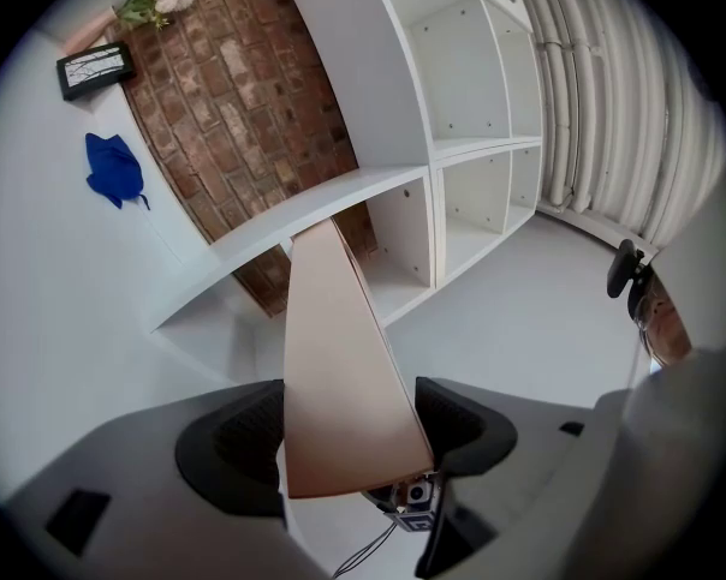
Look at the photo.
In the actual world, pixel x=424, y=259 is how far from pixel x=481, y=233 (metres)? 0.293 m
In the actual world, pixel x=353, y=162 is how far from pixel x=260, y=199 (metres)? 0.284 m
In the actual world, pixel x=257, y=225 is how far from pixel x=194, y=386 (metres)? 0.287 m
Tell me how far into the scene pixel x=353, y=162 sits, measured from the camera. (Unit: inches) 18.5 in
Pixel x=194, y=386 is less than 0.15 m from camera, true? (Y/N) N
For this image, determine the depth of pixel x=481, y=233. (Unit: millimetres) 508 mm
